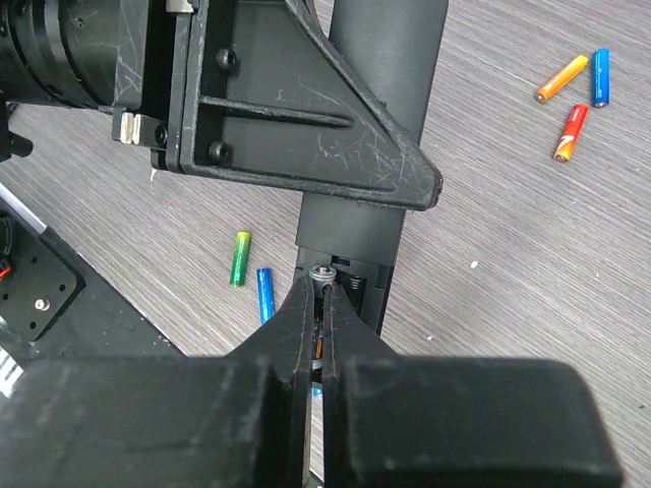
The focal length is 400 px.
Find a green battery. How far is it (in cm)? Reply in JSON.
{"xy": [238, 271], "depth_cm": 30.9}
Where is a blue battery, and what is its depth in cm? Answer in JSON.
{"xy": [602, 55], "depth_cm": 28.8}
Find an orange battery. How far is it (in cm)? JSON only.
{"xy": [566, 75], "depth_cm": 29.0}
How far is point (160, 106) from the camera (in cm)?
13.1
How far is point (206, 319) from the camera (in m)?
0.317
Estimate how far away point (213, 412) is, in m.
0.038
